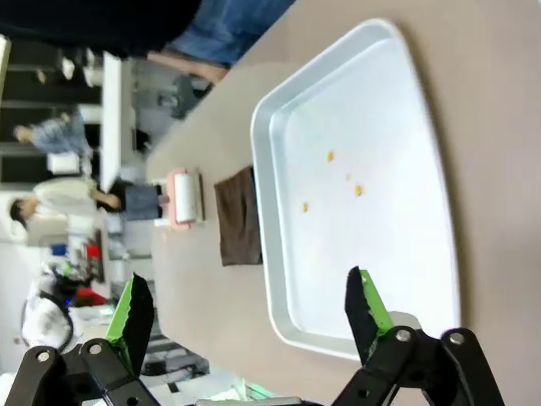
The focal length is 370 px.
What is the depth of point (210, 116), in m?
0.767
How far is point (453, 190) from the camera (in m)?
0.289
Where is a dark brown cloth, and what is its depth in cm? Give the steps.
Position in the image: (240, 250)
Edges: (234, 176), (242, 264)
Apparent span = √((242 - 234)² + (264 - 176)²) = 88 px
Real span ≈ 15.5 cm
Depth = focal length · real span / apparent span = 370 · 15.5 / 88 = 65.2 cm
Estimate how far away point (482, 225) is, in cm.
26.0
